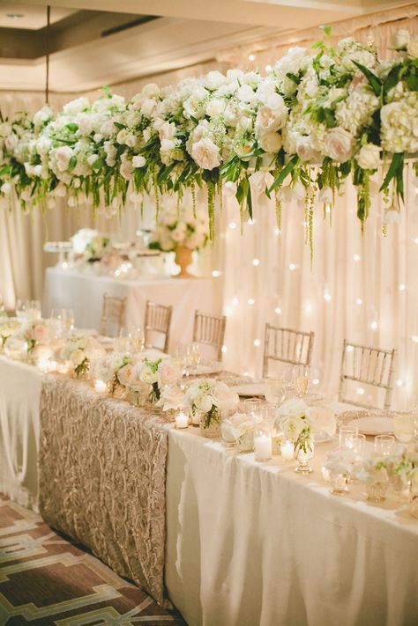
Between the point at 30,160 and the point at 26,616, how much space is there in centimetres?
236

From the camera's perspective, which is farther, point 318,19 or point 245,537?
point 318,19

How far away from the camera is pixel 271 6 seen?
14.5ft

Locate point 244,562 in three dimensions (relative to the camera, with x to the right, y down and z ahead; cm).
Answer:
(13, 93, 293)

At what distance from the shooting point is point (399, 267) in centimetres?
550

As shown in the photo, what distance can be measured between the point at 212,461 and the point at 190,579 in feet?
1.79

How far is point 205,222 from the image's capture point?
7.18 meters

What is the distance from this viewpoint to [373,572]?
2455mm

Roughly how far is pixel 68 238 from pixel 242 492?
736cm

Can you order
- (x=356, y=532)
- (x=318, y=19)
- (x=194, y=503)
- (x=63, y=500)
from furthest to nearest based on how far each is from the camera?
(x=318, y=19), (x=63, y=500), (x=194, y=503), (x=356, y=532)

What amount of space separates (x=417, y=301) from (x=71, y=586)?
304 centimetres

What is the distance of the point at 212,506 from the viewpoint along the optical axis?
3104 millimetres

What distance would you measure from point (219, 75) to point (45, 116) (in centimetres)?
148

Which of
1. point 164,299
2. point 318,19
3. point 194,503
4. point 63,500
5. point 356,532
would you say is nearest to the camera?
point 356,532

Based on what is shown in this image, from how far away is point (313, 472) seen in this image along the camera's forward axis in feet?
9.15

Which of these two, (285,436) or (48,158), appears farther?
(48,158)

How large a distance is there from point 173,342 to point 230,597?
3929 mm

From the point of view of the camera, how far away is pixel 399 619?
2.37 m

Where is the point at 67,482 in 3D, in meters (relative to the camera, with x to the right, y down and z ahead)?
(-0.73, 0.87, 4.05)

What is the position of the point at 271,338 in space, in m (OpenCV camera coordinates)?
(0.53, 0.22, 6.71)

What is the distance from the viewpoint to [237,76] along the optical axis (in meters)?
3.09

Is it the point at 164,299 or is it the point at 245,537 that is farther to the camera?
the point at 164,299

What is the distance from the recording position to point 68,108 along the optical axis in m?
4.16
